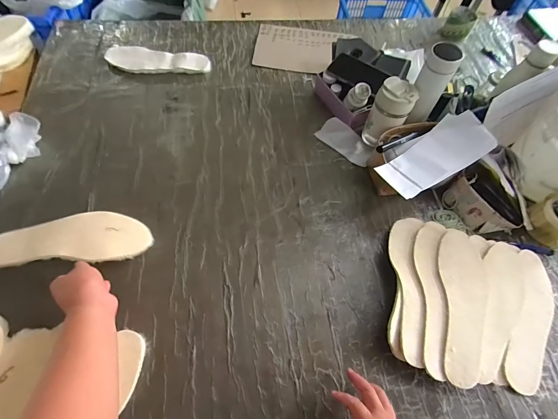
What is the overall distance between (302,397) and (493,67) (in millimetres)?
1029

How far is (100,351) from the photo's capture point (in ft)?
1.177

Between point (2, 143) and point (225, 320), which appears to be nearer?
point (225, 320)

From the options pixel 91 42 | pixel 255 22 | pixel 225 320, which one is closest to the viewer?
pixel 225 320

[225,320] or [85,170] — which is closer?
[225,320]

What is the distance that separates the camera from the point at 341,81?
0.767 m

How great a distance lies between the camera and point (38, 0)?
908 mm

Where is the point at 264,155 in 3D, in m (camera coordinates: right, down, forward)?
(-0.035, -0.131, 0.741)

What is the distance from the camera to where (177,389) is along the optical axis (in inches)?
19.32

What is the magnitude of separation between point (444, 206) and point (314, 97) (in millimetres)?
433

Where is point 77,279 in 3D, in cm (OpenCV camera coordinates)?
(-27.7, 9.7, 42.4)

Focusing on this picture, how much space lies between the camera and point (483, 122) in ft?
2.140

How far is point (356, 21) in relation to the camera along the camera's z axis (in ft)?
3.272

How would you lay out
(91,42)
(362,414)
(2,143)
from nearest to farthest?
(362,414), (2,143), (91,42)

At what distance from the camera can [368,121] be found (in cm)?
72.9

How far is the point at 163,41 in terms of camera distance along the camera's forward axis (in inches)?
34.99

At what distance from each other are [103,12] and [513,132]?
1.312 m

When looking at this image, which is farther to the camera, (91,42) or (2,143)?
(91,42)

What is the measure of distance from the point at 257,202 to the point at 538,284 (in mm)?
579

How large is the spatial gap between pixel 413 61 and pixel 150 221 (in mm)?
727

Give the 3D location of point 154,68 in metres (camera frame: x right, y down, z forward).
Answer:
(-0.329, -0.373, 0.817)

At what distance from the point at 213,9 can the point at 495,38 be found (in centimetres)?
184.6

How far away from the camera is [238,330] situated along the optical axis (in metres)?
0.542
